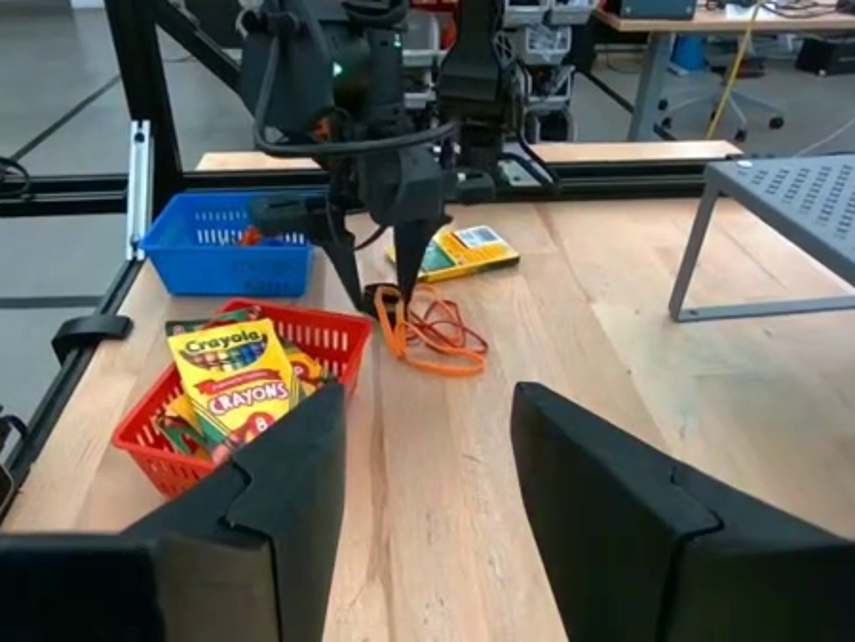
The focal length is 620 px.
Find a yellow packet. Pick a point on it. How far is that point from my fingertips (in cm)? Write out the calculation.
Where the fingertips would meet: pixel (427, 408), depth ~ 10.9 cm
Yellow packet: pixel (232, 363), depth ~ 39.4 cm
Ahead = object depth - fingertip depth = 39.4 - 10.9 = 28.5 cm
Right of the fingertips ~ -9.7 cm
Down from the fingertips ~ 2.0 cm
Straight-line distance = sqrt(ahead**2 + right**2 + down**2) = sqrt(28.5**2 + (-9.7)**2 + 2.0**2) = 30.2 cm
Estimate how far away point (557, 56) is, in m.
2.090
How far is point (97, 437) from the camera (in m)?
0.422
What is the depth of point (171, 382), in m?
0.397
